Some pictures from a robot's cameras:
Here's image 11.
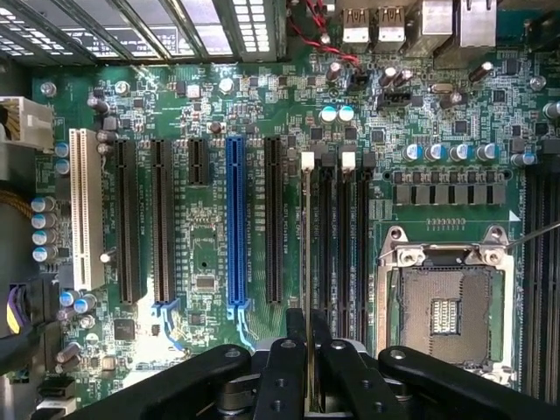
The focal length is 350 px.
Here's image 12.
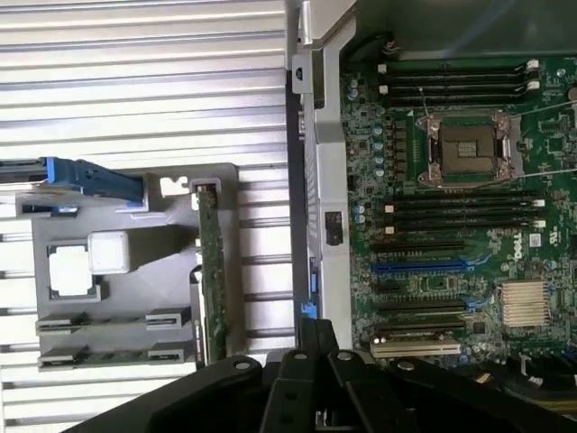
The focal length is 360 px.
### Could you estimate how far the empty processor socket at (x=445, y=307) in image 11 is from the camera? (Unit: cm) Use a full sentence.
The image puts the empty processor socket at (x=445, y=307) in image 11 at a depth of 19 cm.

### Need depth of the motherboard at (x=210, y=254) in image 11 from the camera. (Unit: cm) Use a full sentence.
Looking through the camera, the motherboard at (x=210, y=254) in image 11 is about 19 cm away.

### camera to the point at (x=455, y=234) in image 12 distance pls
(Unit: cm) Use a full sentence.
The distance between the lens and the point at (x=455, y=234) in image 12 is 36 cm.

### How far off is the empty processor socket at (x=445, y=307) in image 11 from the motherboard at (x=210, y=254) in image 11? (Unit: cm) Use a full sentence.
The distance of the motherboard at (x=210, y=254) in image 11 from the empty processor socket at (x=445, y=307) in image 11 is about 13 cm.

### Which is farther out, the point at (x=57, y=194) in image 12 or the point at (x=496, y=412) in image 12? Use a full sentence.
Of the point at (x=57, y=194) in image 12 and the point at (x=496, y=412) in image 12, the one sitting further away is the point at (x=57, y=194) in image 12.

